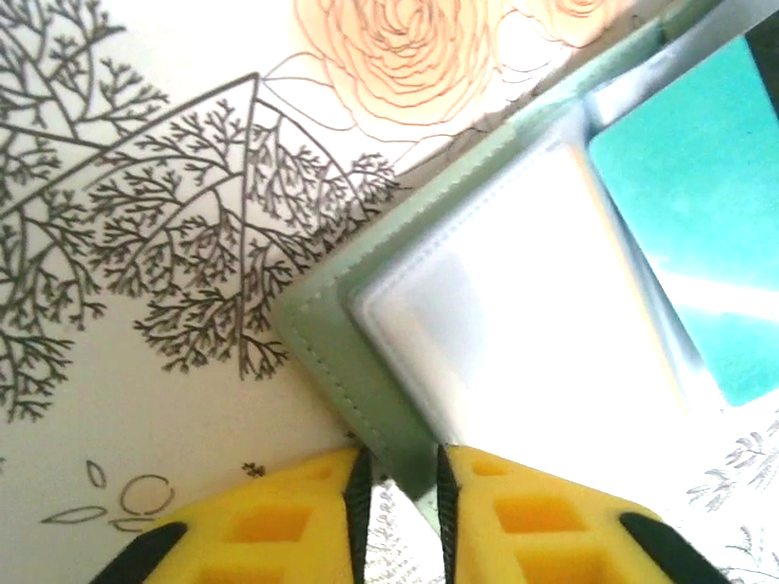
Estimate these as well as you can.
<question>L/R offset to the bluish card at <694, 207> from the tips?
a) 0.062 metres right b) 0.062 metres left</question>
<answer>a</answer>
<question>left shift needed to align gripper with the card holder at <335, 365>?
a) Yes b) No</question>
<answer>a</answer>
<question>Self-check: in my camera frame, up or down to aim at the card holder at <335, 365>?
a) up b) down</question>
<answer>a</answer>
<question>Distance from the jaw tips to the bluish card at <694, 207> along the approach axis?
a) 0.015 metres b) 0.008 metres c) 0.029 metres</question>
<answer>c</answer>
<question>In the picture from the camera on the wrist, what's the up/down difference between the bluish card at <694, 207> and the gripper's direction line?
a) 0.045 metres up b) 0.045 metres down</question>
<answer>a</answer>
